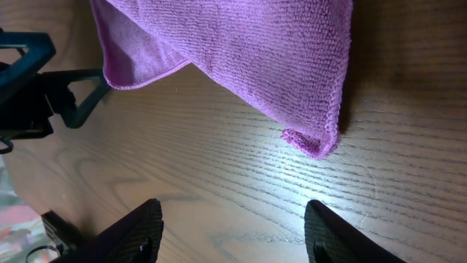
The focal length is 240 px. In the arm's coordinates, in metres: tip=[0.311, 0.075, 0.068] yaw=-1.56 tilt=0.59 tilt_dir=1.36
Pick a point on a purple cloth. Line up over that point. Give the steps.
Purple cloth: pixel (268, 46)
Spot straight below the gripper: (298, 152)
Gap right in the image: about -0.017 m
Gap up in the image: about 0.066 m
Image right, in the arm's axes = (cos(yaw), sin(yaw)) = (cos(-1.56), sin(-1.56)) = (0.011, -1.000)
Image up, in the arm's axes = (-sin(yaw), cos(yaw)) = (1.000, 0.011)
Move = gap right * image right + gap up * image up = -0.017 * (0.011, -1.000) + 0.066 * (1.000, 0.011) = (0.066, 0.018) m
Goal = tip + move = (0.311, 0.075) + (0.066, 0.018) = (0.377, 0.093) m
Length of the move = sqrt(0.066^2 + 0.018^2) = 0.068 m
Lined up before the move (within 0.02 m)? 0.068 >= 0.02, so no
